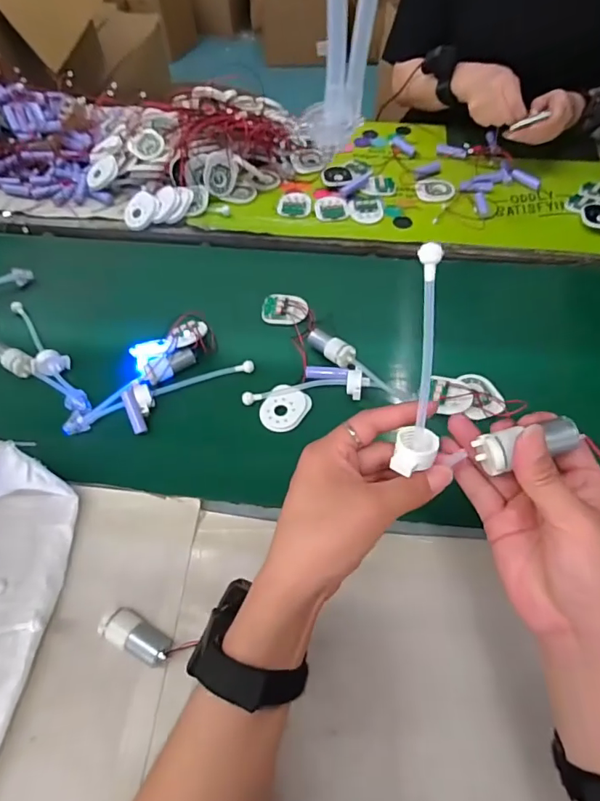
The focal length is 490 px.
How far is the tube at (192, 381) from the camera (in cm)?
55.5
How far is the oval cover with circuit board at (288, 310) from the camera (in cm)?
62.5
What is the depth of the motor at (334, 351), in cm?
56.9
